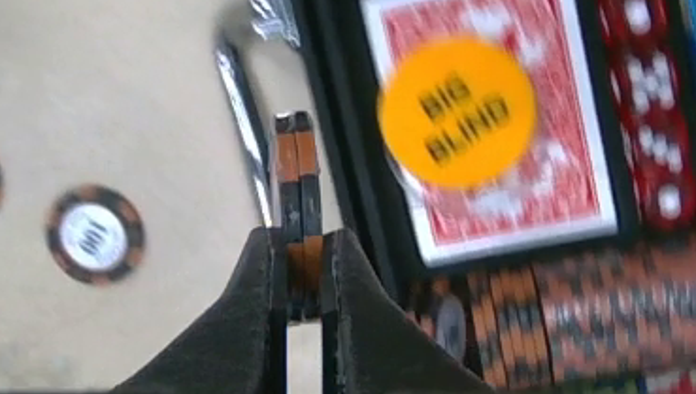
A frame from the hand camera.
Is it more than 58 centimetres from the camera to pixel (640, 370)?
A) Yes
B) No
B

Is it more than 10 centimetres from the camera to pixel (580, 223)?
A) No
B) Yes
B

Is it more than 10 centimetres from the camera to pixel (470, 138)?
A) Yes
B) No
A

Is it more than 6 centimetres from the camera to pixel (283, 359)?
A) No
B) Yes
B

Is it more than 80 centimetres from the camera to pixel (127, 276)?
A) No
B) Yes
A

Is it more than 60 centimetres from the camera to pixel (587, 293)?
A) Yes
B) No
B

